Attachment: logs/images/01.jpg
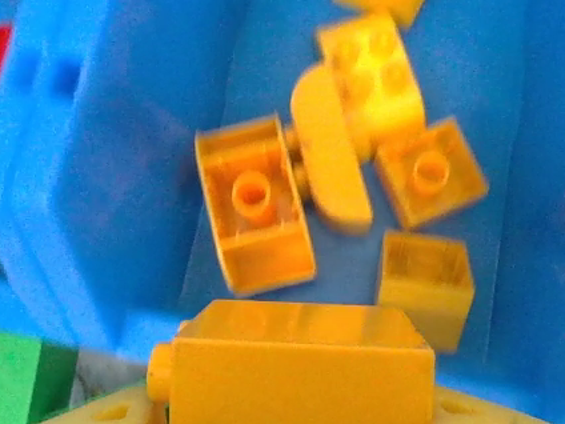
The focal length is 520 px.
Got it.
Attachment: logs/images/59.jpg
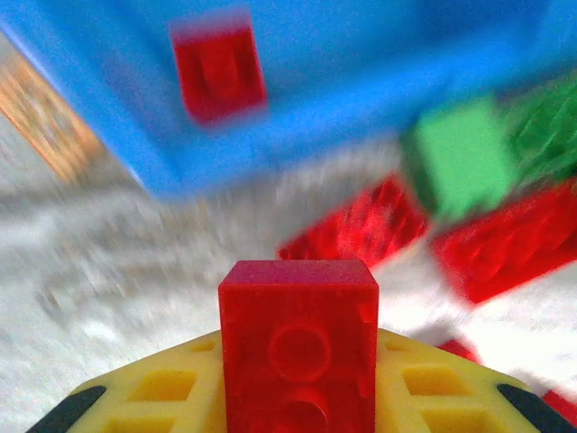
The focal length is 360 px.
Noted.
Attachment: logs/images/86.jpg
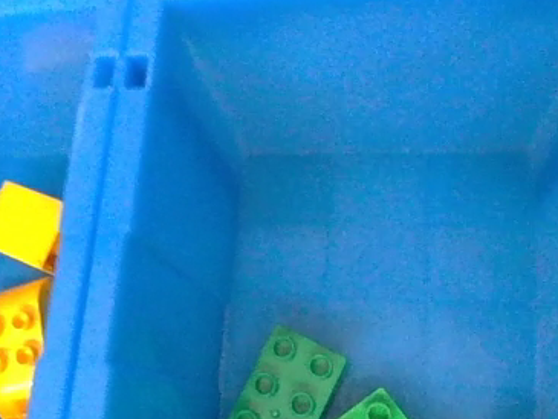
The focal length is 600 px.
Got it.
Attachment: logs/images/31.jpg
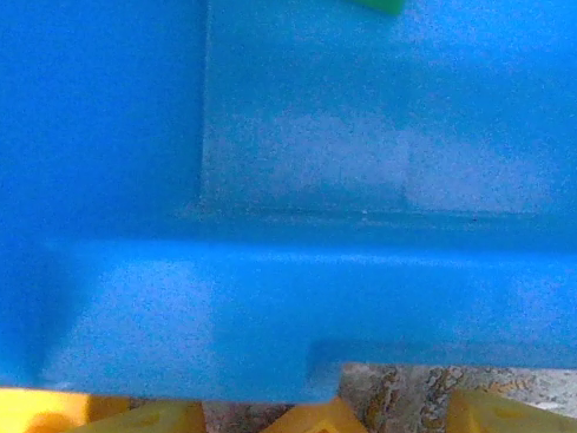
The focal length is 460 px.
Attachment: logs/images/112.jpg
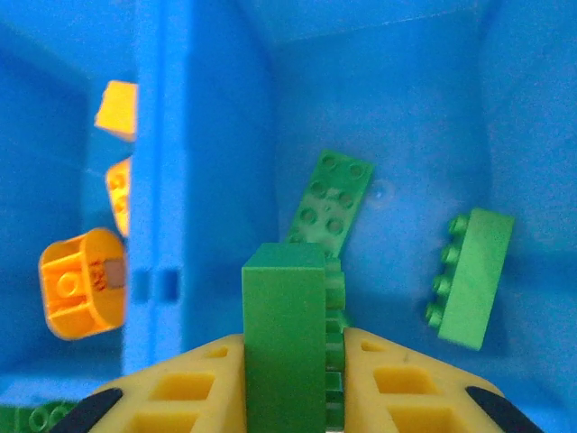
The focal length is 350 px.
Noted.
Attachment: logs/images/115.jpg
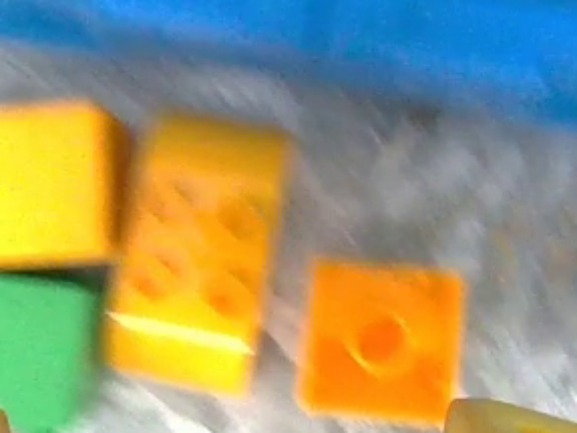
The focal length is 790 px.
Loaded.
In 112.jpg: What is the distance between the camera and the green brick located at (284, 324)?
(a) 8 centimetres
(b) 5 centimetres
(a)
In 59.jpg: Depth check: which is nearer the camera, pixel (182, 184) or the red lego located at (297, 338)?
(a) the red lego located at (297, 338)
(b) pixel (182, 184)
(a)
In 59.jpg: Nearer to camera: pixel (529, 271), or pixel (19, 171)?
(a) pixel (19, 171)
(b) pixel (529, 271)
(b)
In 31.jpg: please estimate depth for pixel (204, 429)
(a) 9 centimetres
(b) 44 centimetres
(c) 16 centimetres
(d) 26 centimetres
(a)
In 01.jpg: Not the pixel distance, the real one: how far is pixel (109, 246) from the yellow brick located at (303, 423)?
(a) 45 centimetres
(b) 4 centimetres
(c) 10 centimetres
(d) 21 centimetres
(c)
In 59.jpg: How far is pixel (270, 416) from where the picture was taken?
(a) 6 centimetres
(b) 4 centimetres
(a)
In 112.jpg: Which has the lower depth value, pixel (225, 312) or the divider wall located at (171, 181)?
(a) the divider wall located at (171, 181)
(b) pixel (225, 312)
(a)
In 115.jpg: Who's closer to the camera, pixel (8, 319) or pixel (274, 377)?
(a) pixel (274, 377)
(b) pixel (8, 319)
(b)
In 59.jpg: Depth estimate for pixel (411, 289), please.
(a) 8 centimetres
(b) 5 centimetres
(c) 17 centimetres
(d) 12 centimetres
(c)
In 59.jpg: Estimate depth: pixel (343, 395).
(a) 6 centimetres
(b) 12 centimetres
(a)
